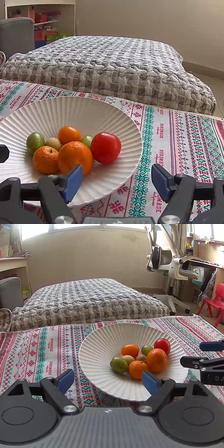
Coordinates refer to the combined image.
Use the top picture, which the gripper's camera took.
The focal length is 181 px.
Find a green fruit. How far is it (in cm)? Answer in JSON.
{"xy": [35, 141], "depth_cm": 22.2}
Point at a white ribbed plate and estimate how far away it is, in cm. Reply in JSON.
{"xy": [60, 116], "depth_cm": 28.8}
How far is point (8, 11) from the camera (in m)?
0.975
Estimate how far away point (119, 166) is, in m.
0.206
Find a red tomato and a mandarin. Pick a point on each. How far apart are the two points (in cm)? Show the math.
Red tomato: pixel (106, 147), depth ≈ 20.8 cm
Mandarin: pixel (45, 159), depth ≈ 19.9 cm
Gap across the image ≈ 7.2 cm
Depth gap = 20.8 - 19.9 = 0.9 cm
Distance = √(gap across the image² + depth gap²) = √(7.2² + 0.9²) = 7.3 cm
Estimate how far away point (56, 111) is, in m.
0.290
